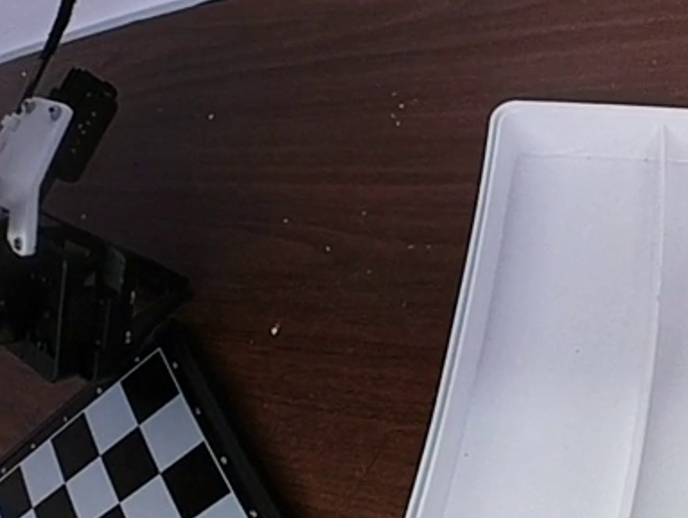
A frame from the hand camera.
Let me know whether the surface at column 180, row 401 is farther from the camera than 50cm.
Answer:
No
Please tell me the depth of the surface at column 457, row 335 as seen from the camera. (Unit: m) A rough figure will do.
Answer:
0.25m
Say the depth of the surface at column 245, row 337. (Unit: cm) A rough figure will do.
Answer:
33cm
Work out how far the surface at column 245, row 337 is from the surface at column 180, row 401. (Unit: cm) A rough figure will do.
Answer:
5cm
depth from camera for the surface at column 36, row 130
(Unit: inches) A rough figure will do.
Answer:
10in
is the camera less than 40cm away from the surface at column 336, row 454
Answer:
Yes
